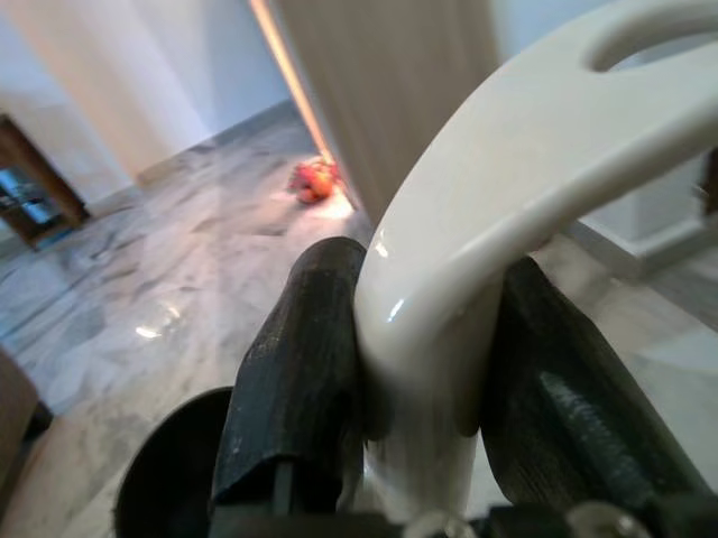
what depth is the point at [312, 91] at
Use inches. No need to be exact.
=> around 40 inches
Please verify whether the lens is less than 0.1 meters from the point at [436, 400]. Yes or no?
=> yes
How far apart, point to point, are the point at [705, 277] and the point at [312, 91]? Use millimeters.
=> around 919 millimeters
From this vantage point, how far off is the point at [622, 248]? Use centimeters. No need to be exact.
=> around 95 centimeters
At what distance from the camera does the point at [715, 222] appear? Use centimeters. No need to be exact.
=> around 92 centimeters
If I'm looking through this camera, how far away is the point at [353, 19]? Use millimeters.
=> around 946 millimeters
